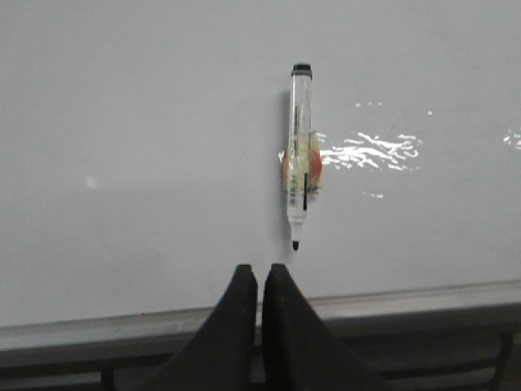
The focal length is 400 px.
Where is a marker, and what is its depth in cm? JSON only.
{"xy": [297, 154], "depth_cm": 28.4}
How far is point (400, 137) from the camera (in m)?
0.309
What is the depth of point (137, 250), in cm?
30.8
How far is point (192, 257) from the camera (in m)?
0.309
